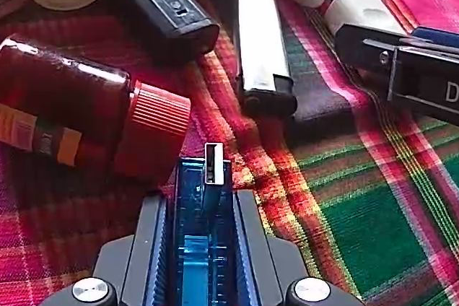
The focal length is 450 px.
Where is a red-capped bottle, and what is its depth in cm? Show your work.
Position in the image: (76, 112)
Opposite edges: (66, 164), (99, 64)
Apparent size = √((99 - 66)² + (164 - 64)²) = 105 px
Physical size ≈ 2.9 cm
Distance = focal length × physical size / apparent size = 450 × 2.9 / 105 = 12.4 cm
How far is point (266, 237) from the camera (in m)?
0.097
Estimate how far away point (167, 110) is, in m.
0.122
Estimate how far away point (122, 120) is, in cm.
11.7
